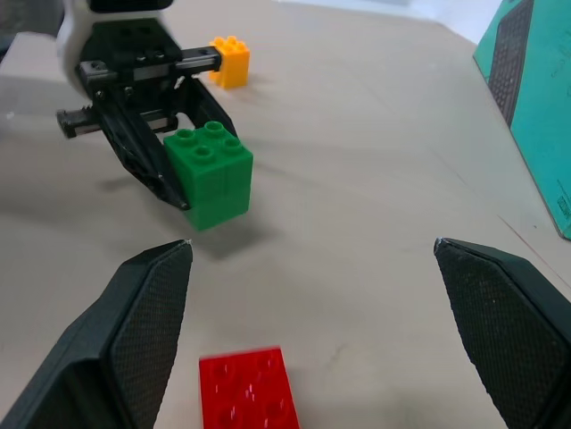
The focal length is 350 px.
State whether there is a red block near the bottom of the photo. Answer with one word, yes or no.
Yes
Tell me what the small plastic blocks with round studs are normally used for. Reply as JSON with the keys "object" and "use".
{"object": "studded plastic blocks", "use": "toy building, by stacking and connecting them together"}
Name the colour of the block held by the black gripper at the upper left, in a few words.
Bright green
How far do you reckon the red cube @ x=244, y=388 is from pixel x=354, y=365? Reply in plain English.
approx 70 mm
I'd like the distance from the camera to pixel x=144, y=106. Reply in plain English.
Maybe 195 mm.
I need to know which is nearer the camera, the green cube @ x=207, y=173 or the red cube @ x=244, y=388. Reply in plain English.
It looks like the red cube is nearer.
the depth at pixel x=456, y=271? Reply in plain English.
The camera is 91 mm from pixel x=456, y=271.
